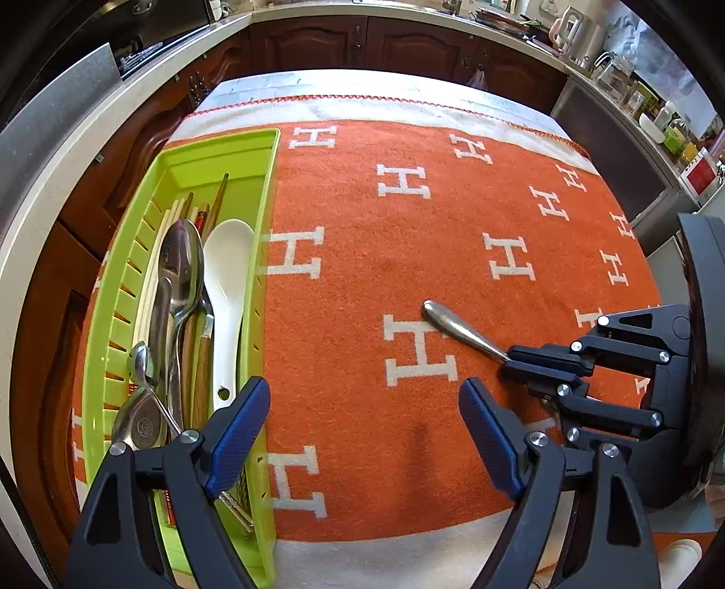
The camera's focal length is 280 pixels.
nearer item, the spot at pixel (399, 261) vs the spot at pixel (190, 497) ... the spot at pixel (190, 497)
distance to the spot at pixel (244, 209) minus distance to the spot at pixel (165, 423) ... 7 cm
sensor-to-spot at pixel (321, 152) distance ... 24 cm
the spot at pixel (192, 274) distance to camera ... 15 cm
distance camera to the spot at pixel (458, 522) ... 13 cm
